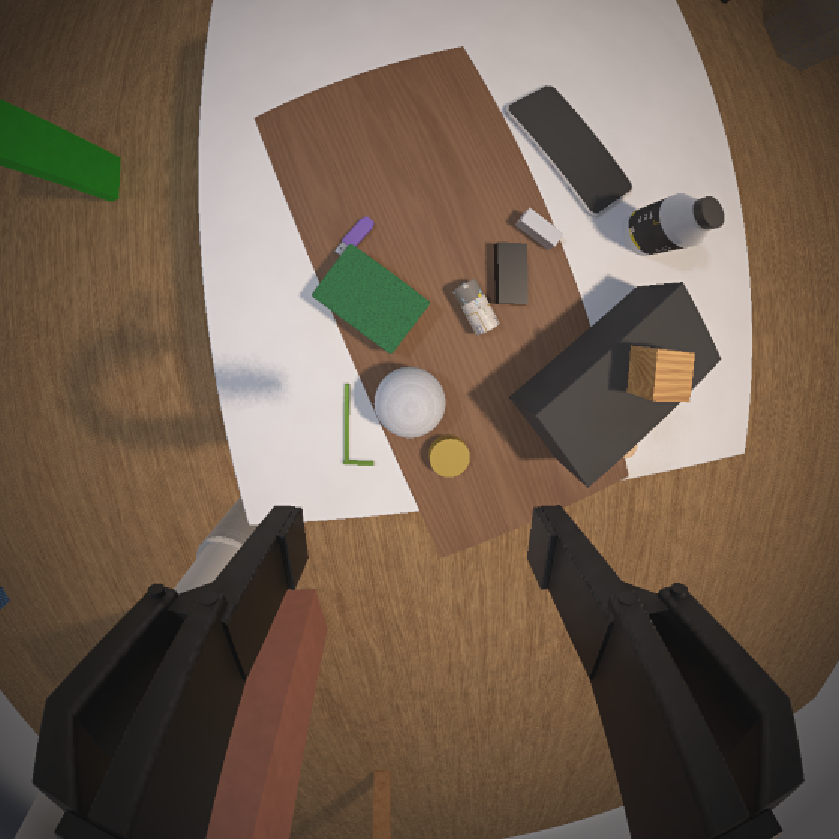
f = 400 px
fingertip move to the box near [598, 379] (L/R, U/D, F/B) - 0.157 m right / 0.027 m up / 0.203 m forward
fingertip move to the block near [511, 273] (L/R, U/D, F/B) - 0.092 m right / 0.121 m up / 0.270 m forward
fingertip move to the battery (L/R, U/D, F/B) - 0.055 m right / 0.087 m up / 0.259 m forward
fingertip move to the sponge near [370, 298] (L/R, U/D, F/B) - 0.042 m left / 0.093 m up / 0.246 m forward
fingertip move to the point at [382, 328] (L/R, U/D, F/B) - 0.031 m left / 0.065 m up / 0.246 m forward
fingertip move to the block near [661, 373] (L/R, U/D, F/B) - 0.197 m right / 0.039 m up / 0.162 m forward
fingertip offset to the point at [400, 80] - 0.018 m left / 0.349 m up / 0.283 m forward
